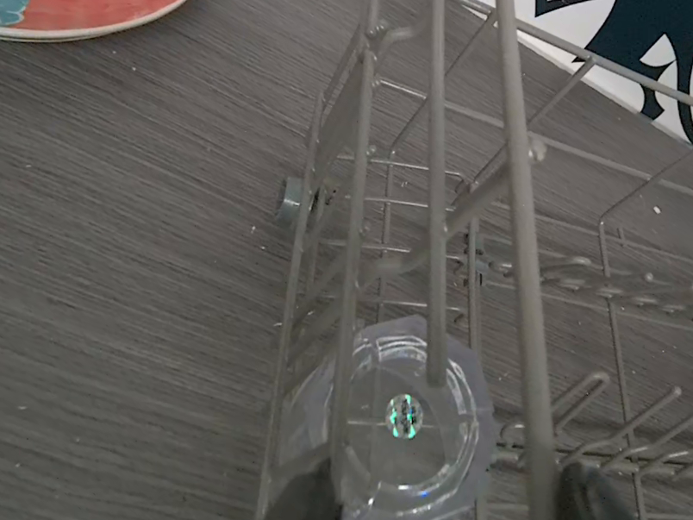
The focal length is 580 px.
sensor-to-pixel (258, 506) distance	298 millimeters.
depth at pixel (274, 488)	301 millimeters.
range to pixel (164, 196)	349 millimeters.
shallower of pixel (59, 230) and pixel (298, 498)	Pixel (298, 498).
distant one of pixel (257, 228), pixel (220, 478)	Pixel (257, 228).
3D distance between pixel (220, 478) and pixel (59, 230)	143 millimeters.
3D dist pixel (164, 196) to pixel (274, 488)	161 millimeters.
